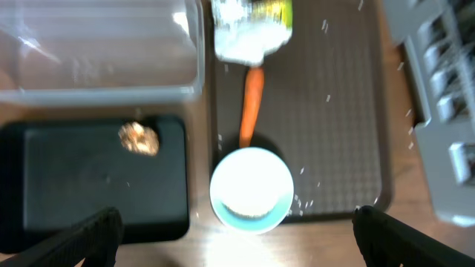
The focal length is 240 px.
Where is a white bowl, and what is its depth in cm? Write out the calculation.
Pixel: (253, 163)
Edge pixels: (244, 231), (260, 148)
Size in the image = sqrt((260 - 244)^2 + (231 - 148)^2) = 85 px
Actual size: about 12.3 cm
Depth = focal length * actual size / size in the image = 240 * 12.3 / 85 = 34.7 cm
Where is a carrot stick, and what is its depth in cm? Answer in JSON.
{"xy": [254, 78], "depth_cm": 38.1}
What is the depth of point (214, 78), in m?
0.400
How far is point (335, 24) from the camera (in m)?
0.422
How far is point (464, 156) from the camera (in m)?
0.352
